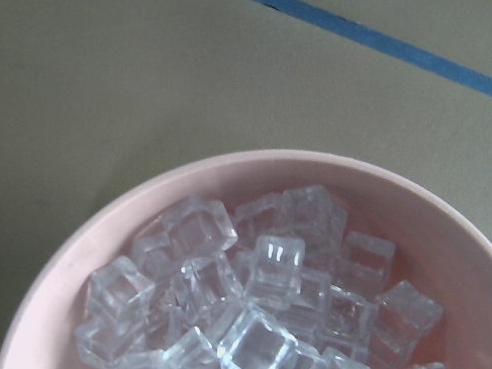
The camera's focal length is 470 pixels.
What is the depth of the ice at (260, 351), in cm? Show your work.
Real span ≈ 2.3 cm
Edge pixels: (228, 332), (280, 363)
Span in the image = √((280 - 228)² + (363 - 332)²) = 61 px
Depth = focal length · real span / span in the image = 470 · 2.3 / 61 = 17.7 cm
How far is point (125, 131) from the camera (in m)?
0.26
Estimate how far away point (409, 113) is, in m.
0.27
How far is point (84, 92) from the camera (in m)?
0.26
